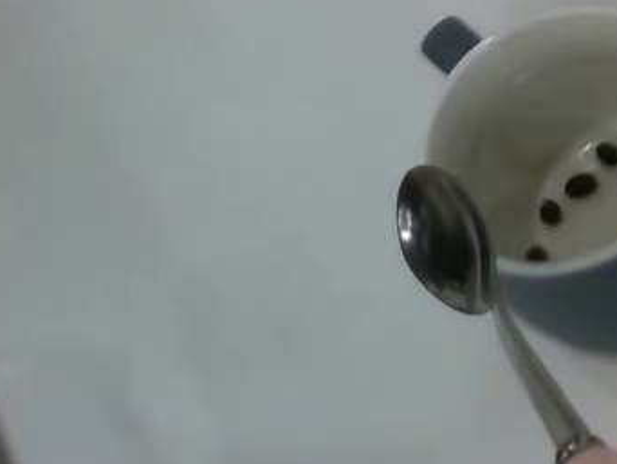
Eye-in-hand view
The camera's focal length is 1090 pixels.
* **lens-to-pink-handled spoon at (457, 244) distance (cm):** 18.9
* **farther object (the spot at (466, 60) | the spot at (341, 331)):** spot at (341, 331)
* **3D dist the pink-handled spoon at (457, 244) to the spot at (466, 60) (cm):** 14.8
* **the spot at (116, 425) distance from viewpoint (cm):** 47.1
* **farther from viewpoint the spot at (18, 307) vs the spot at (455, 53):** spot at (18, 307)
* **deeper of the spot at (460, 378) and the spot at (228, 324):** spot at (228, 324)
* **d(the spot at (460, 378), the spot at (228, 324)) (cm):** 10.6
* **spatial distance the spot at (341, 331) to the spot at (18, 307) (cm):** 18.2
